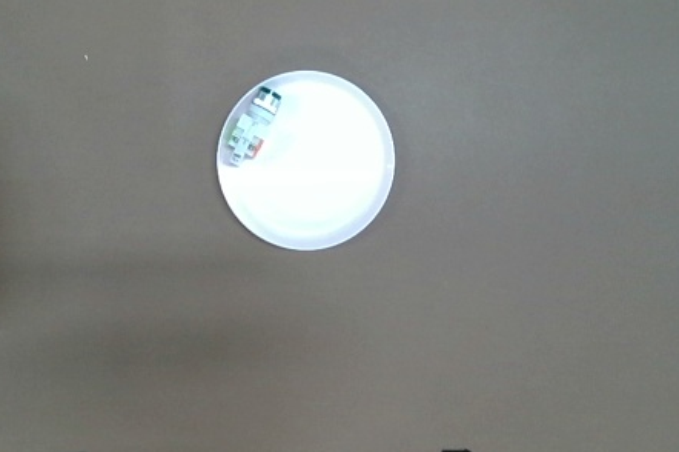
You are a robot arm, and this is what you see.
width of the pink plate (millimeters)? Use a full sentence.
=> For the pink plate, the width is 184 millimetres.
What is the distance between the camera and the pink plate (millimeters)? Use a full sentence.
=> Measured from the camera, the pink plate is 633 millimetres away.
